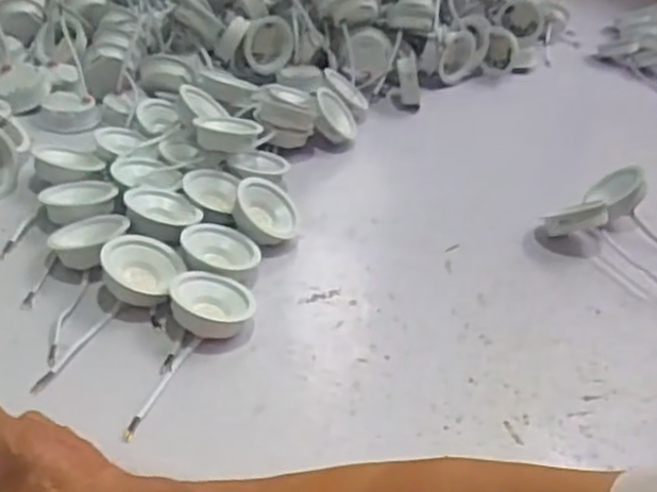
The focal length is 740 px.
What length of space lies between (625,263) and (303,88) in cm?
44.7

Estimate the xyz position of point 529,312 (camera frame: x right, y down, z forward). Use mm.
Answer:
(181, 61, 665)

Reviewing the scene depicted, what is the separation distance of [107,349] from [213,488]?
216 millimetres

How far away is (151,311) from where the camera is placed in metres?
0.60

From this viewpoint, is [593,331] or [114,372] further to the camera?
[593,331]

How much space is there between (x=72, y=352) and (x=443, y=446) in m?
0.29

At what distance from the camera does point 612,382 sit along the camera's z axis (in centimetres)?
59.8

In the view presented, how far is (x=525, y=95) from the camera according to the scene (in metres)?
1.13

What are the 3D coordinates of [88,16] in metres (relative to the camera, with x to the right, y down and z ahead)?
(-0.323, -0.307, 1.007)

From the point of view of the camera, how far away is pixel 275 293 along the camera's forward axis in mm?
646

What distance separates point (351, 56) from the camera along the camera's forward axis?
98.9cm

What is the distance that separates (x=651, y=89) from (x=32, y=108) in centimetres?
88.9

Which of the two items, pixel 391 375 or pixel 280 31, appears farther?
pixel 280 31

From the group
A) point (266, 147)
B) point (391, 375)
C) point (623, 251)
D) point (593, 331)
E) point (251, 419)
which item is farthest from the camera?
point (266, 147)

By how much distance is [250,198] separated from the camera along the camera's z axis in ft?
2.29

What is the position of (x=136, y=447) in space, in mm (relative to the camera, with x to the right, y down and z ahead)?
(-131, 138, 491)

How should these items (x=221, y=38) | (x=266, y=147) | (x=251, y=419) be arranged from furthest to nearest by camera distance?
(x=221, y=38)
(x=266, y=147)
(x=251, y=419)

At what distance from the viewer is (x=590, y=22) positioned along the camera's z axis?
129.0 cm

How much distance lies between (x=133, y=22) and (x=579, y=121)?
25.96 inches

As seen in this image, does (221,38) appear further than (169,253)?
Yes

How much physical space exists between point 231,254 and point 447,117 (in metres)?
0.50

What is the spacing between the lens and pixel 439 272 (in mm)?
693

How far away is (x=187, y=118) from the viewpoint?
2.611 ft
